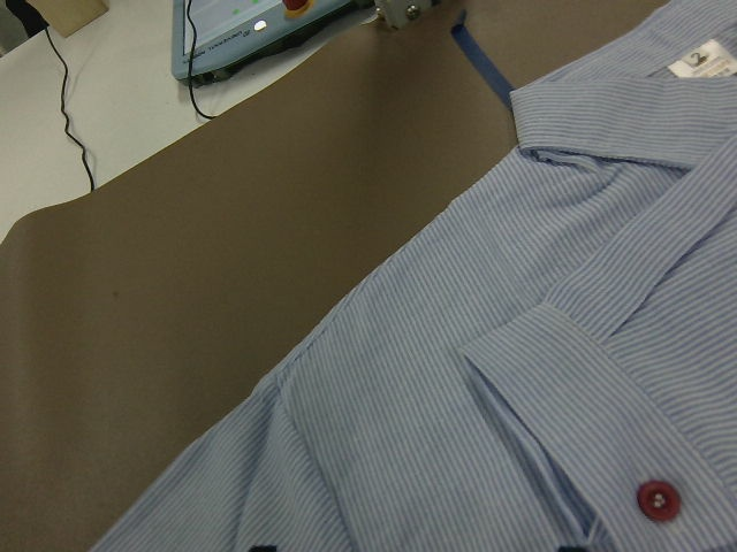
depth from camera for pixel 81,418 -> 308 millimetres.
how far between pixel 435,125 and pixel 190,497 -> 239 millimetres.
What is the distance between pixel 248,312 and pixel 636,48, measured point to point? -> 255 millimetres.
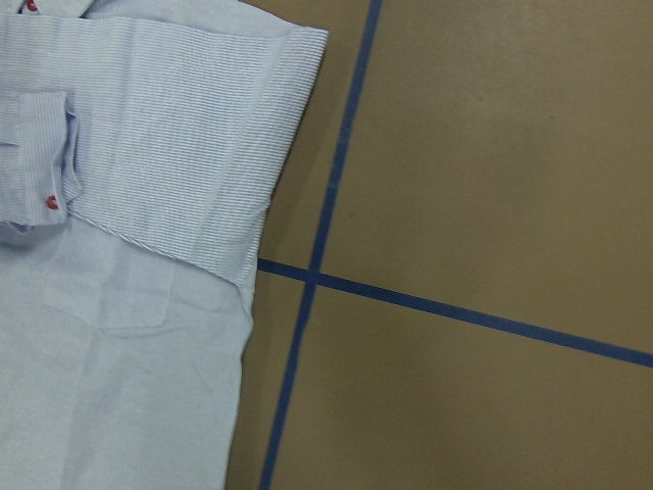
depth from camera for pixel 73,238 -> 421 millimetres.
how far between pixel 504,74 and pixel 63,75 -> 384 millimetres.
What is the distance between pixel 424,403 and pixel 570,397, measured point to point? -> 110 millimetres.
